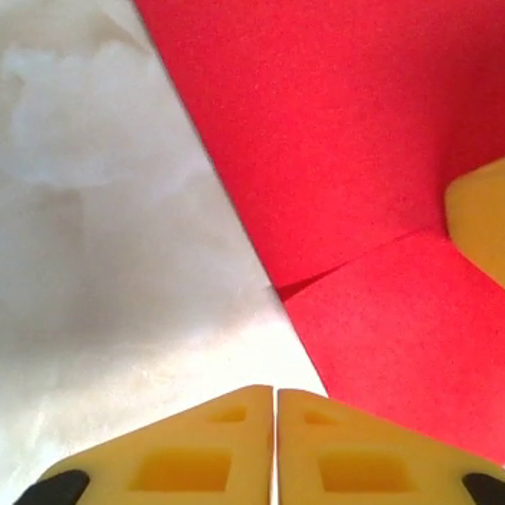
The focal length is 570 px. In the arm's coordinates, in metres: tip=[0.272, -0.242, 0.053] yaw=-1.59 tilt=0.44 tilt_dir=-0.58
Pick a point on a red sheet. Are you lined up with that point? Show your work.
Red sheet: at (373, 23)
Going straight down, the gripper lands at: (235, 338)
Offset right in the image ≈ 0.031 m
Offset up in the image ≈ 0.074 m
Image right, in the arm's axes = (cos(yaw), sin(yaw)) = (cos(-1.59), sin(-1.59)) = (-0.019, -1.000)
Image up, in the arm's axes = (-sin(yaw), cos(yaw)) = (1.000, -0.019)
Move = offset right × image right + offset up × image up = 0.031 × (-0.019, -1.000) + 0.074 × (1.000, -0.019) = (0.073, -0.032) m
Goal = tip + move = (0.272, -0.242) + (0.073, -0.032) = (0.345, -0.274) m
Distance to move = √(0.073² + (-0.032)²) = 0.080 m
Lined up (within 0.02 m)? 0.080 ≥ 0.02, so no
